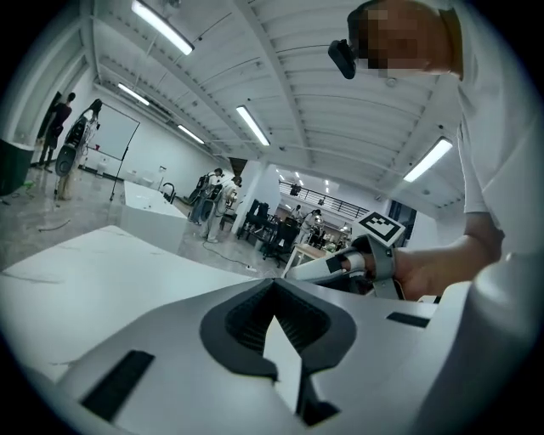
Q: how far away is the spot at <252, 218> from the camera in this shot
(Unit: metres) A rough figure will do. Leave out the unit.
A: 3.9
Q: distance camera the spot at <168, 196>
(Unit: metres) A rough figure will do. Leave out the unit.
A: 1.9
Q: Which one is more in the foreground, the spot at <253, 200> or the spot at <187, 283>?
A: spot at <187, 283>
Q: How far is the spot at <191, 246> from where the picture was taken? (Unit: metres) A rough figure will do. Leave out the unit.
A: 2.1
